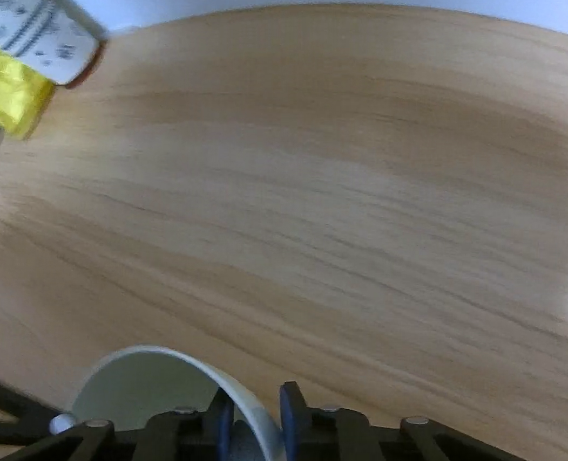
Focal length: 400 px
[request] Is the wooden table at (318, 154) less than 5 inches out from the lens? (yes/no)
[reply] No.
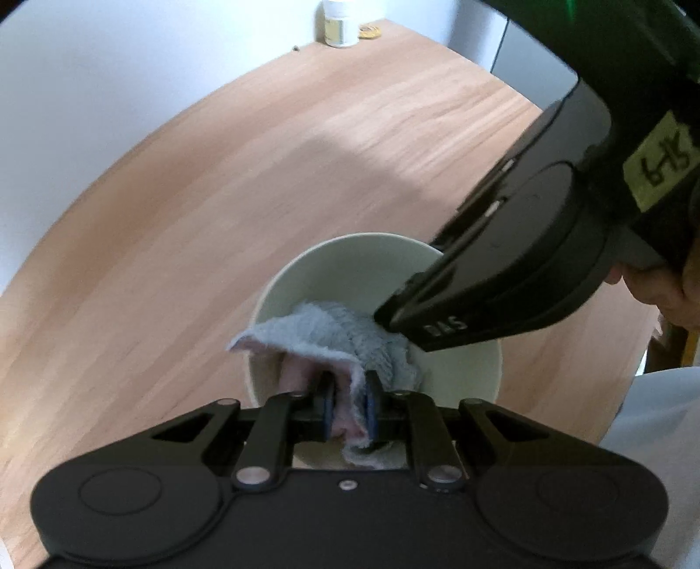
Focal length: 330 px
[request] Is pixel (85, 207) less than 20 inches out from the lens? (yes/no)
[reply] Yes.
